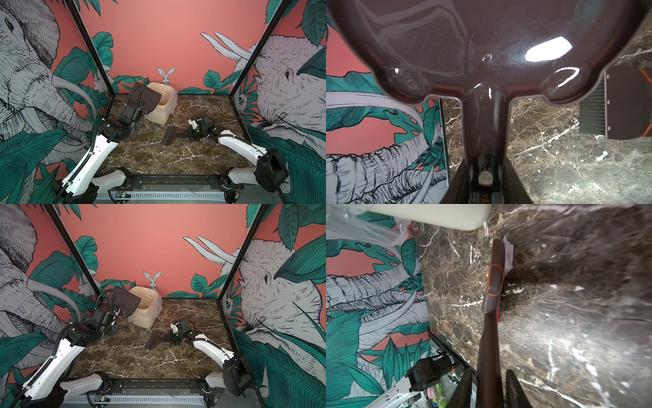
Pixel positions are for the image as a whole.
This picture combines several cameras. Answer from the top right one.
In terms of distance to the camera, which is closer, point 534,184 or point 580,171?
point 580,171

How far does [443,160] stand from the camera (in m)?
0.514

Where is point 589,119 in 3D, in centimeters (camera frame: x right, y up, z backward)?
(26.8, -5.0, -29.4)

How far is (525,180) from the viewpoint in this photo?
1.101 ft

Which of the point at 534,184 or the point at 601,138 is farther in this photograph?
the point at 534,184

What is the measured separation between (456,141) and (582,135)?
0.414m

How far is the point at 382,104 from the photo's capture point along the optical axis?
0.376 m

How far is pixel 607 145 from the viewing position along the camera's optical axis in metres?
0.279

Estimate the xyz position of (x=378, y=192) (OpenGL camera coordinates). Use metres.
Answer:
(-0.280, -0.229, -0.298)

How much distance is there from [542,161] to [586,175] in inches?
3.88

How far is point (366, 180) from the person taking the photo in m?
0.287

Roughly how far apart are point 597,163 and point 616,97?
153mm

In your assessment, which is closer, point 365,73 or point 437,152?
point 365,73

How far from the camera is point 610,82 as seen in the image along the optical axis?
271mm

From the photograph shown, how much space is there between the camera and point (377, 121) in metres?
0.347

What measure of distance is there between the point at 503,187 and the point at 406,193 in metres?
0.445

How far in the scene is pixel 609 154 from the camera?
27.4cm
